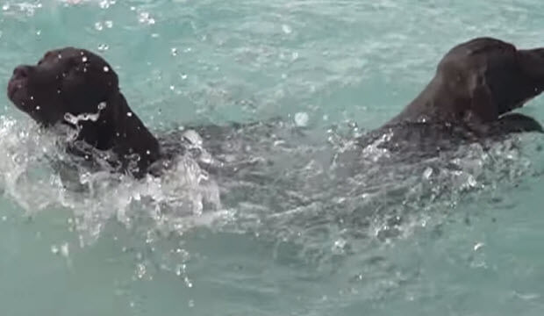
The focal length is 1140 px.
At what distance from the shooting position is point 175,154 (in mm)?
5164

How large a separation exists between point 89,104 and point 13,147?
577 mm

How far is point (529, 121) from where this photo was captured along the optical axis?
5.55 meters

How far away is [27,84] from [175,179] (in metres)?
0.78

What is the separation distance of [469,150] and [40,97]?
2.01 meters

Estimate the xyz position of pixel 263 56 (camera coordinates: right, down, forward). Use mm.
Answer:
(-52, -628, 7062)

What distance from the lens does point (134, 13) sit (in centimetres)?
781

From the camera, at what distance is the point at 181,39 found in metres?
7.38

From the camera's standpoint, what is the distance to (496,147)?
5.41 m

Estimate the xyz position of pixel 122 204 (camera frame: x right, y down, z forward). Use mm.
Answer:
(-647, 199, 4934)

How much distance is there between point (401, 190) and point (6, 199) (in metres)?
1.78

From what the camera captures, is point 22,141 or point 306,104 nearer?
point 22,141

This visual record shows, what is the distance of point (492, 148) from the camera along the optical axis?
5.41 metres

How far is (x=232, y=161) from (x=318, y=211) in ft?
1.94

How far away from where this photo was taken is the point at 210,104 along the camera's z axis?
645cm

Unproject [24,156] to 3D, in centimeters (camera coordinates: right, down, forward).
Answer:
(-111, -1, 512)

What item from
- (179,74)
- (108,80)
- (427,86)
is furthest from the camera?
(179,74)

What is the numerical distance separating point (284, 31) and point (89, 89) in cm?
284

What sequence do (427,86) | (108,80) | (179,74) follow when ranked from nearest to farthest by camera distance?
(108,80) < (427,86) < (179,74)

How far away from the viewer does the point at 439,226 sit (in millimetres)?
4977

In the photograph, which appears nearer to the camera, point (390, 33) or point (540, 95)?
point (540, 95)

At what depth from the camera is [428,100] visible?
18.3ft

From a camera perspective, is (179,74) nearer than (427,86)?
No
